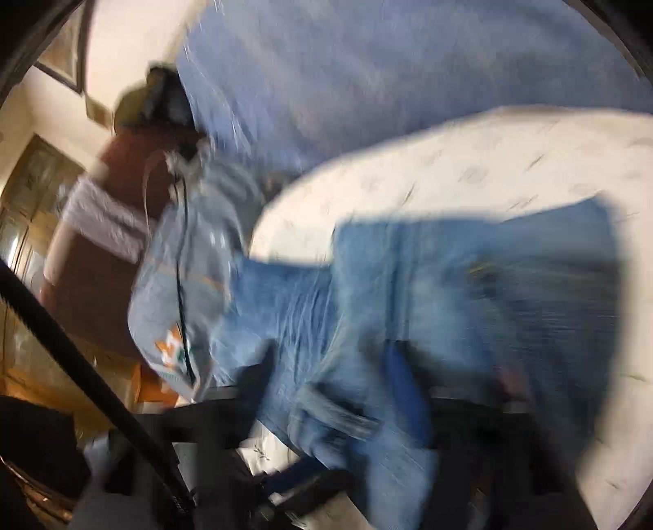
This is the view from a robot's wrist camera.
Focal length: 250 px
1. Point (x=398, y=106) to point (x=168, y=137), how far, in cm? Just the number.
77.4
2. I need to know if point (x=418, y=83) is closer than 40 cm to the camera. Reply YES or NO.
YES
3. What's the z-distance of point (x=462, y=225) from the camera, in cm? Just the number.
14.6
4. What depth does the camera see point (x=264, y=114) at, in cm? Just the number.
38.8
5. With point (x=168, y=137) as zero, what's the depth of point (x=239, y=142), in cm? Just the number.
-16.3
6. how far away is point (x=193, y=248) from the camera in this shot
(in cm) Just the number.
44.8
